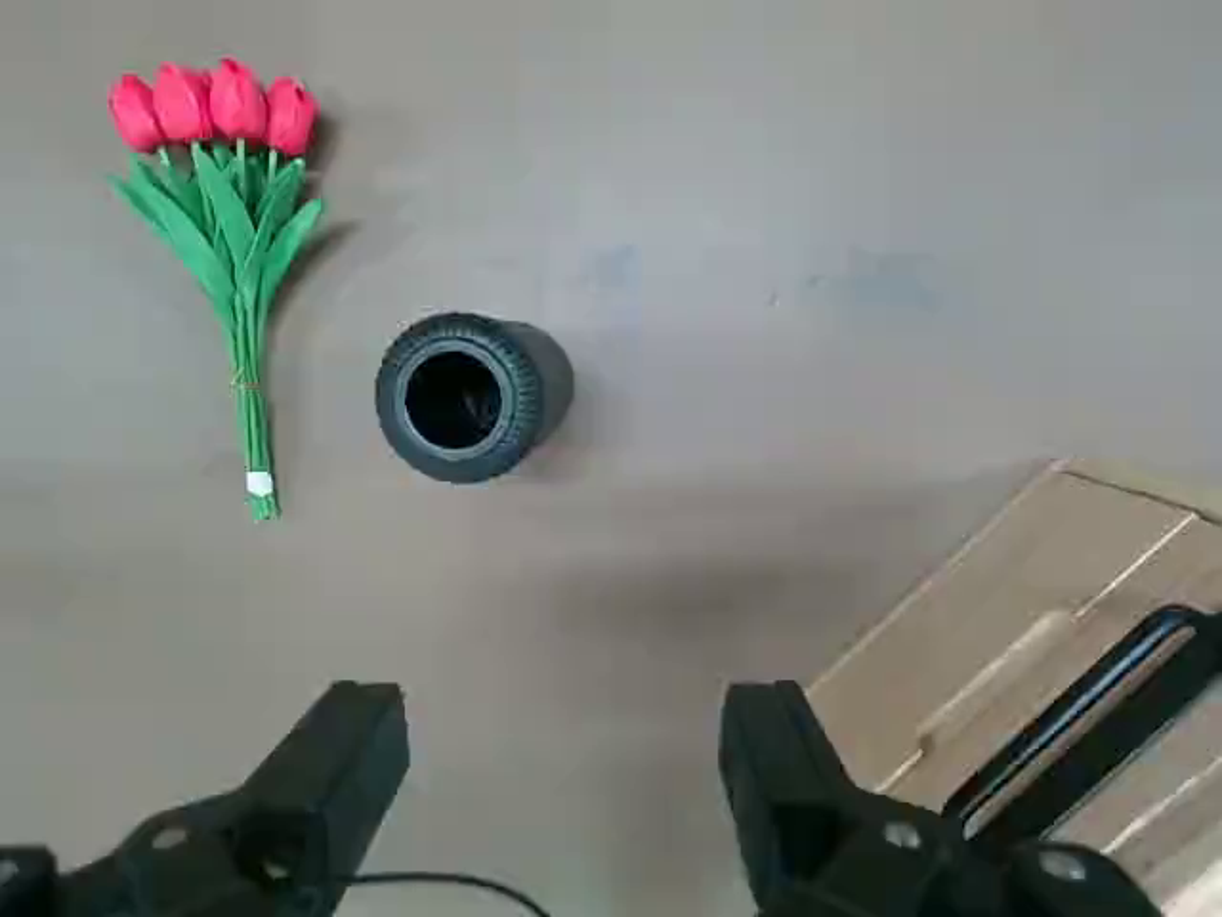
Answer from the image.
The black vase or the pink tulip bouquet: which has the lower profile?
the pink tulip bouquet
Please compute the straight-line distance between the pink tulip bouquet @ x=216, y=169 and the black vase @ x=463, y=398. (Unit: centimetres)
24cm
